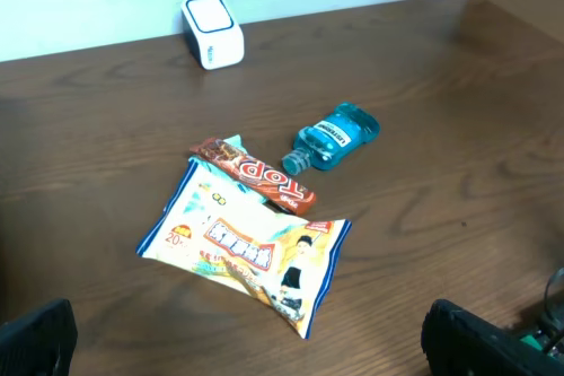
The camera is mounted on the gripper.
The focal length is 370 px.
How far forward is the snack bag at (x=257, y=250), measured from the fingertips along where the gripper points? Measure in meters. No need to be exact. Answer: 0.28m
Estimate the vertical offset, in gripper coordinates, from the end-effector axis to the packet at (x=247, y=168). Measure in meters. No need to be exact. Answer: down by 0.12m
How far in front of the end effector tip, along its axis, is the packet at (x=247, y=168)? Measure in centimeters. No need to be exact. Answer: 38cm
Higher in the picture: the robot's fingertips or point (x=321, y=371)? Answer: the robot's fingertips
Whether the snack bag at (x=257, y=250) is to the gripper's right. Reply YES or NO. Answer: YES
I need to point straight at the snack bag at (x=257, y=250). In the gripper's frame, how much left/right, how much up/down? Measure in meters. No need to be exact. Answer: right by 0.01m; down by 0.17m
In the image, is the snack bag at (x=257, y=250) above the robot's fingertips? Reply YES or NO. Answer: YES
